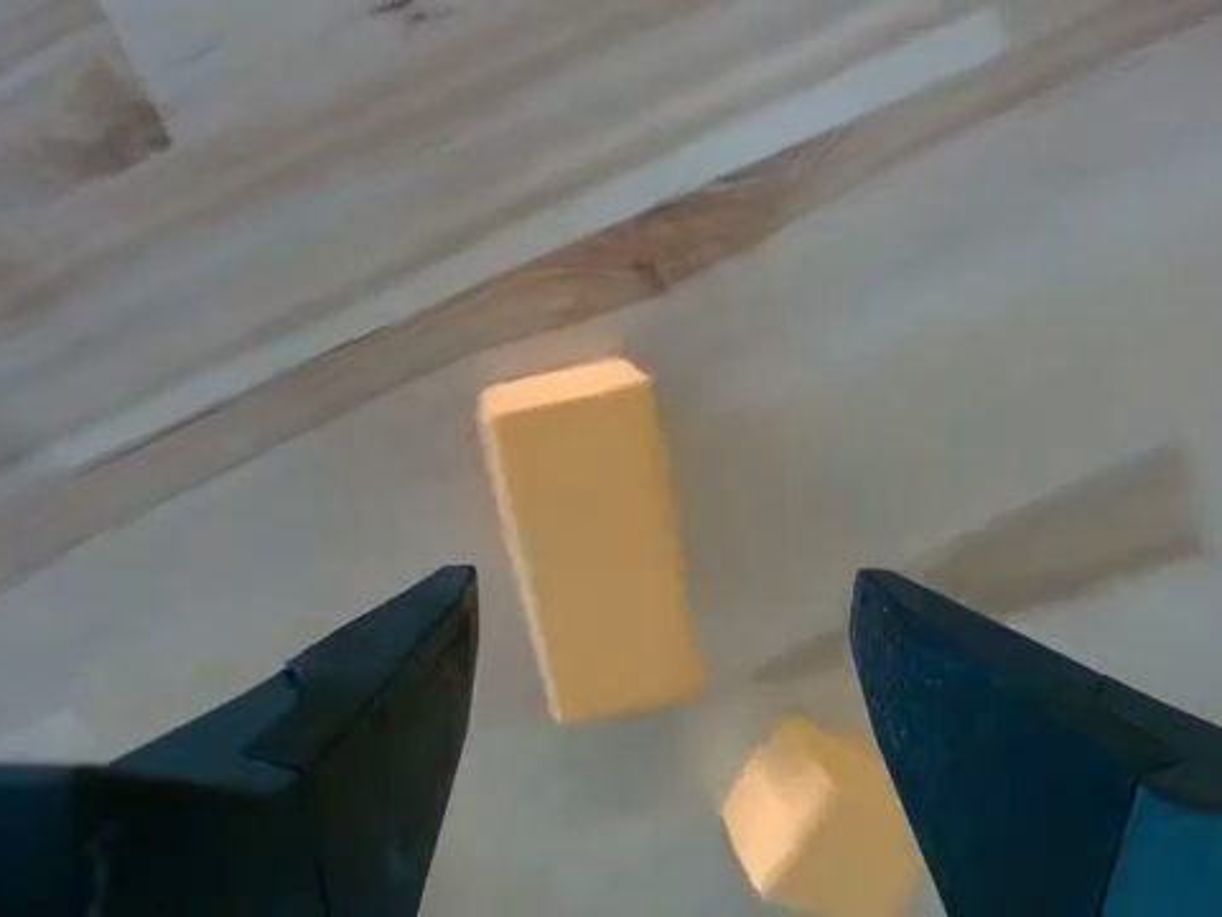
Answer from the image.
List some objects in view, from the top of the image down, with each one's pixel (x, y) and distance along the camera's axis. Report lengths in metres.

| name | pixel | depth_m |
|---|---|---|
| orange rectangular block | [579, 464] | 0.139 |
| orange rectangular block | [815, 821] | 0.164 |

